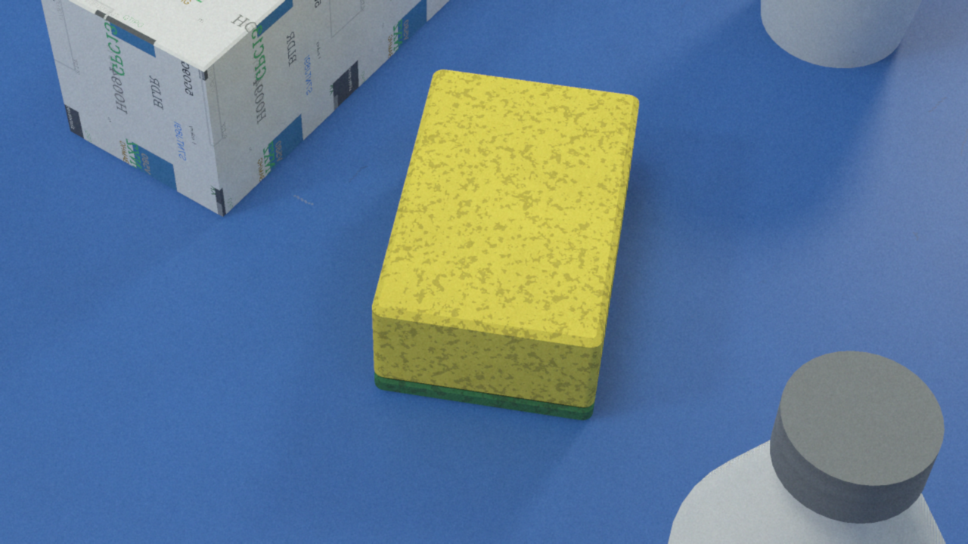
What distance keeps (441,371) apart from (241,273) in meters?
0.084

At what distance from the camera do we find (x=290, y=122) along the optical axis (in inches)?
23.49

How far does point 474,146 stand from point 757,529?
24.1 cm

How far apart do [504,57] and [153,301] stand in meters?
0.163

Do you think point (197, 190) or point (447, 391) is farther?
point (197, 190)

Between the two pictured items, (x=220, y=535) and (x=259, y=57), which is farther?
(x=259, y=57)

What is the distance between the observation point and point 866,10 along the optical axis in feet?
2.014

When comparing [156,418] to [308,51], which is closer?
[156,418]

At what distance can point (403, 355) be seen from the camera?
528 mm

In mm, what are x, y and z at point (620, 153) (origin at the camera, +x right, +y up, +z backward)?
(43, 38, -557)

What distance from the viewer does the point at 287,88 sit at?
1.917ft

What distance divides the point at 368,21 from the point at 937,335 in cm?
21.9

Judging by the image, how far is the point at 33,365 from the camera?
54.8cm

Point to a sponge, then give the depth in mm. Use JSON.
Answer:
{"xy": [505, 245], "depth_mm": 531}

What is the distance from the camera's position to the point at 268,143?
1.936 ft

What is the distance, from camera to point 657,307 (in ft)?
1.866

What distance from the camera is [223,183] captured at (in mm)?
577

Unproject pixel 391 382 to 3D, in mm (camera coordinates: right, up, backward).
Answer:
(-28, -34, -540)
